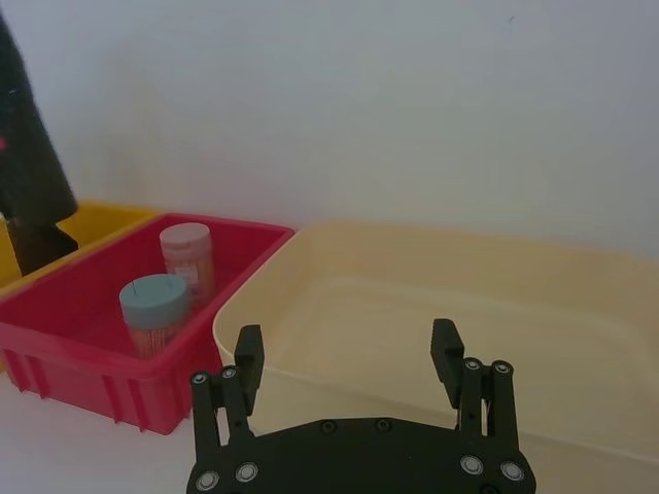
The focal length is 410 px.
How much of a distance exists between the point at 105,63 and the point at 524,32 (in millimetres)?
450

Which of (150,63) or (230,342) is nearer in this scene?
(230,342)

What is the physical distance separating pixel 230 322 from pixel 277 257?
0.10 metres

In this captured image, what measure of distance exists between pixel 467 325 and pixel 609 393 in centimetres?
12.7

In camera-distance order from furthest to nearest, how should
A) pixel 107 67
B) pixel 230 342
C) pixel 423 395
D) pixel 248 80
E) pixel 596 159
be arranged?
pixel 107 67 → pixel 248 80 → pixel 596 159 → pixel 423 395 → pixel 230 342

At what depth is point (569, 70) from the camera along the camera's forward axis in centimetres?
34.7

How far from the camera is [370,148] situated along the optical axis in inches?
17.00

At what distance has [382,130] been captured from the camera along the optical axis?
419 millimetres

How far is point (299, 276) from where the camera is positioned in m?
0.43

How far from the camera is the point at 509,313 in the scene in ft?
1.39

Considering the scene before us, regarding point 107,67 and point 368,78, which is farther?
point 107,67

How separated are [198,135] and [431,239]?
0.30m

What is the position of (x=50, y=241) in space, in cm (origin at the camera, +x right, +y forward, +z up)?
(-32.1, 45.9, 0.6)

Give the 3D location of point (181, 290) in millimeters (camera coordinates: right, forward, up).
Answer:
(-116, 314, -34)

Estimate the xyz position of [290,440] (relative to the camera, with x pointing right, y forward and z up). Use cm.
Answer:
(-1.1, 11.0, -5.3)

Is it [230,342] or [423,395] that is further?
[423,395]

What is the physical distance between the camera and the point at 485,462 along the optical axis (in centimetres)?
10.2

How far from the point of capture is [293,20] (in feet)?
1.29

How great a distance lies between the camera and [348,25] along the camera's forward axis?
381 millimetres

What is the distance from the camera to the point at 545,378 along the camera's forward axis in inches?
13.66

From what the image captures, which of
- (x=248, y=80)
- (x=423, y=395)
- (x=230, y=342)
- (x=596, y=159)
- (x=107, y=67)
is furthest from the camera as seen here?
(x=107, y=67)

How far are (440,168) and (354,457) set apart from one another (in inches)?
14.17

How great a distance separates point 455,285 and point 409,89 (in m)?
0.21
